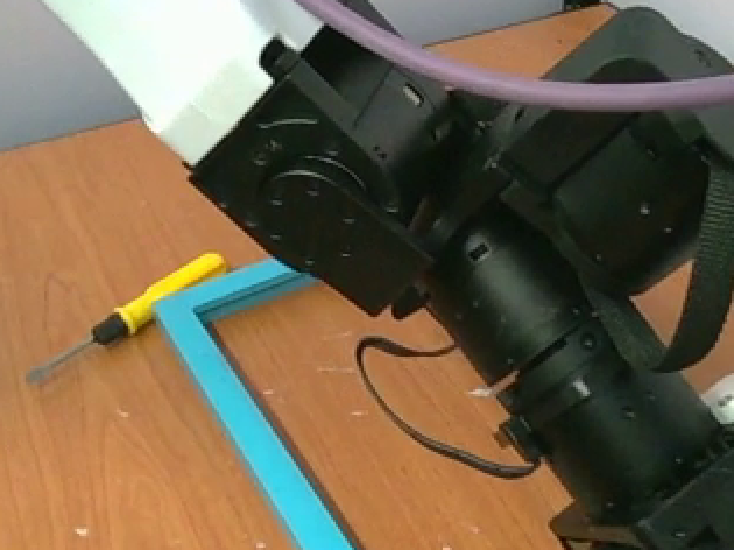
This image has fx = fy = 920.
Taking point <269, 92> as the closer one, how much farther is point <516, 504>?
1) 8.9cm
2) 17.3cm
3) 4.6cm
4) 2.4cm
2) 17.3cm
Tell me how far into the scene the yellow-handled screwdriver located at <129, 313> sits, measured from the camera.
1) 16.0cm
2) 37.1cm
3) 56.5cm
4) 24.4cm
3) 56.5cm
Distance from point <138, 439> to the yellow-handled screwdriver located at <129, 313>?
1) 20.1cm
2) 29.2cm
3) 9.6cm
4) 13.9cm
3) 9.6cm
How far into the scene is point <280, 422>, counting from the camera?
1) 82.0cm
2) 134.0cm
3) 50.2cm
3) 50.2cm
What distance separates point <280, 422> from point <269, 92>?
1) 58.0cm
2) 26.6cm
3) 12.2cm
2) 26.6cm
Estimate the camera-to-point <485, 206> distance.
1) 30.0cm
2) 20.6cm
1) 30.0cm
